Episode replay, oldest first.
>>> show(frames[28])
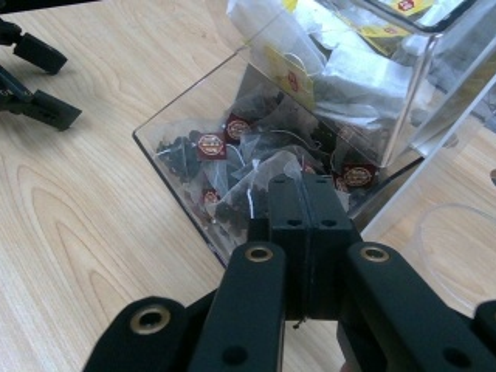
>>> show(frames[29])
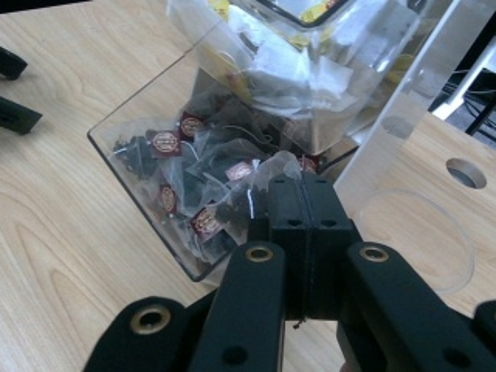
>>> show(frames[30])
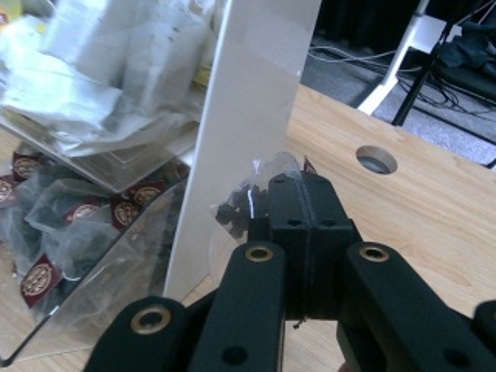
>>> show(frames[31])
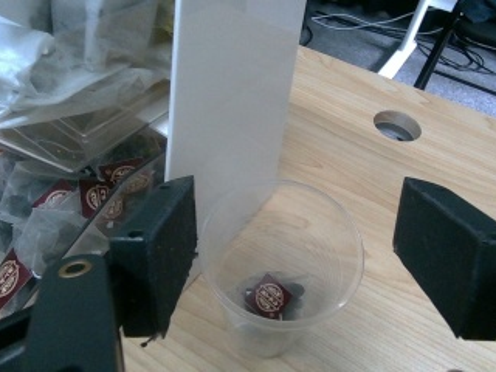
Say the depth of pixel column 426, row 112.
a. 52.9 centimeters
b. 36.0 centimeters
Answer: b
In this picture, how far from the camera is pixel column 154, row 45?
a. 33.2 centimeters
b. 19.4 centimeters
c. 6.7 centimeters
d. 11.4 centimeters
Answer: d
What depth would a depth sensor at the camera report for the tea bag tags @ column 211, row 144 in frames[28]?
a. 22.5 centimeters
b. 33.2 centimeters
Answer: a
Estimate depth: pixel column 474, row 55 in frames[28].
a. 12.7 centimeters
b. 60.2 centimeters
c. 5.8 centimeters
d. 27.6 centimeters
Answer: a
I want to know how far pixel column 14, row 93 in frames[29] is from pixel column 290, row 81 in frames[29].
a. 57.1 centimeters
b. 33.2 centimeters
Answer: b
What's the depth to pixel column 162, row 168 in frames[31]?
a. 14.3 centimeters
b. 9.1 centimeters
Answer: a
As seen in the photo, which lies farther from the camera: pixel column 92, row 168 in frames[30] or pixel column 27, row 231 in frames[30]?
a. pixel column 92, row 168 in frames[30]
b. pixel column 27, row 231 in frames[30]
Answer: b
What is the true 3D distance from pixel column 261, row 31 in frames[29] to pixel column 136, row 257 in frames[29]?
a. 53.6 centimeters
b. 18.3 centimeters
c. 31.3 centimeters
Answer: b
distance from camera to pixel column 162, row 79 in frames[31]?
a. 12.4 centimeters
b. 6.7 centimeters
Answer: a
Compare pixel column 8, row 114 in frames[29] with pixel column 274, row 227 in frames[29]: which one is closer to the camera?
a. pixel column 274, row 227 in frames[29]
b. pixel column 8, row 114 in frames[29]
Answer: a
